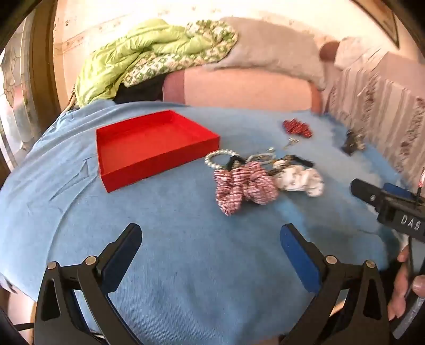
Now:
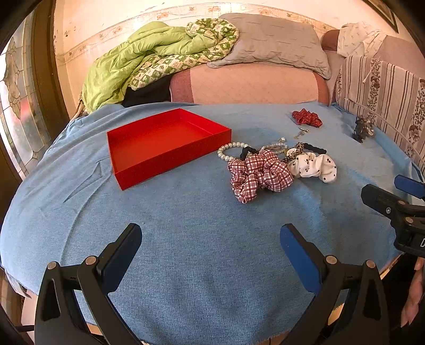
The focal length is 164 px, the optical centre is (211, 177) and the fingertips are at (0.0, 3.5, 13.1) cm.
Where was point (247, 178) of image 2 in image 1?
[232, 190]
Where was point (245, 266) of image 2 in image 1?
[226, 277]
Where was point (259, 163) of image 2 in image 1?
[244, 175]
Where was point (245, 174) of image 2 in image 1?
[230, 185]
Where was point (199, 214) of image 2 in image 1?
[183, 222]
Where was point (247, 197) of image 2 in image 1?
[231, 209]
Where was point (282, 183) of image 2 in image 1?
[267, 197]
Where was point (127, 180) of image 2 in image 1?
[113, 182]
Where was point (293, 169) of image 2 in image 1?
[278, 182]
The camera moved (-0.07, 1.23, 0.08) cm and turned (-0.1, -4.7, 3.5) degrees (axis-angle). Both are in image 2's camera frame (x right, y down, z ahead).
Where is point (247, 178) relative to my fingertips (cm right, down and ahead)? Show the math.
Same point in image 1: (232, 190)
Lens distortion: small
Without the rotation = (232, 190) rotated by (0.1, 4.7, -3.5) degrees = (247, 188)
Parallax in y = 188 - 178 = 10 px
Pixels from centre = 188 - 177 = 11 px
Depth = (focal length * move down - pixels from centre * move ahead) / parallax = (164 * 1.23 - 11 * 0.08) / 10 = (201.72 - 0.88) / 10 = 200.84 / 10 = 20.1 cm
Right of the camera = (x - centre x) * depth / focal length = (247 - 211) * 20.1 / 164 = 4.4 cm
Down from the camera = (y - centre y) * depth / focal length = (178 - 177) * 20.1 / 164 = 0.1 cm
From the fingertips = (right, down, depth) - fingertips = (4.4, 0.1, 20.1) - (0.0, 3.5, 13.1) = (4.4, -3.4, 7.0) cm
Is that point where the fingertips would close? no
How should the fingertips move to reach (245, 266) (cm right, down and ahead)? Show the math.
Same point in image 1: (226, 277)
Lens distortion: too large to triangulate
Depth ~ 14.4 cm
Right of the camera ~ 3.4 cm
Down from the camera ~ 9.0 cm
From the fingertips = (right, down, depth) - fingertips = (3.4, 9.0, 14.4) - (0.0, 3.5, 13.1) = (3.4, 5.5, 1.3) cm
Is that point where the fingertips would close? no
